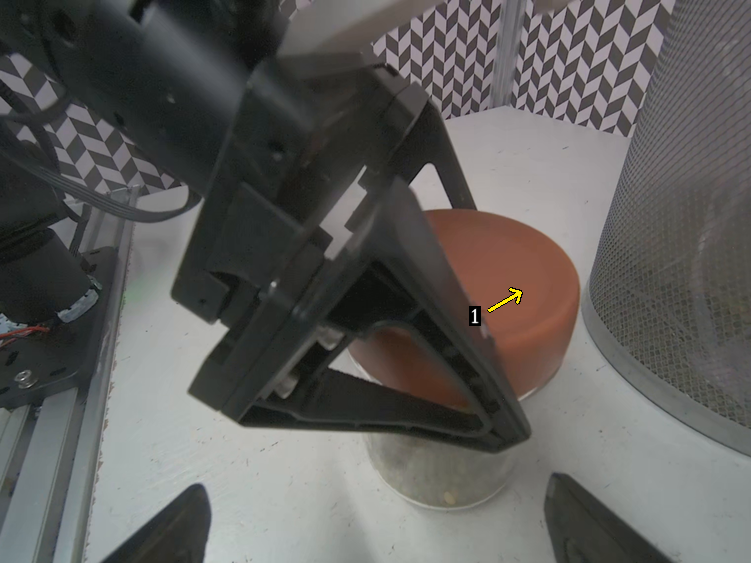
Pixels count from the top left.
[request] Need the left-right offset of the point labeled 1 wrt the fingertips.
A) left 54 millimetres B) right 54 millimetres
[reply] B
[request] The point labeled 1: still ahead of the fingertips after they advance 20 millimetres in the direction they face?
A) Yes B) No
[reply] A
